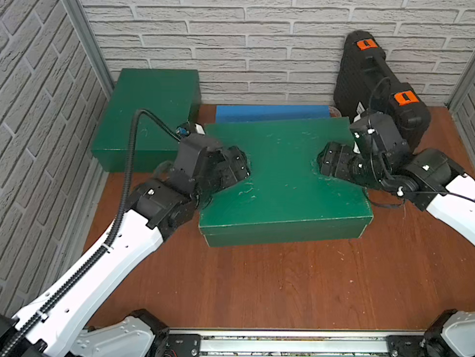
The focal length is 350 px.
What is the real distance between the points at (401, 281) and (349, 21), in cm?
71.8
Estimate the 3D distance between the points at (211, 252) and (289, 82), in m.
0.620
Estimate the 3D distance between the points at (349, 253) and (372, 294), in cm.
10.9
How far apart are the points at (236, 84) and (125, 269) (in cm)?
83.8
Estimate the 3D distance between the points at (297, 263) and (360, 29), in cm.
69.0
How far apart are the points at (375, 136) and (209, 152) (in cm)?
25.9
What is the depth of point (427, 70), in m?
1.182
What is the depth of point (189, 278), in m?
0.848
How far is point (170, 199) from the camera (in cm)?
51.0
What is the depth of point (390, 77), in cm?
91.1
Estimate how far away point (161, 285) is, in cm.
84.3
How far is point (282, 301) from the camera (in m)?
0.832
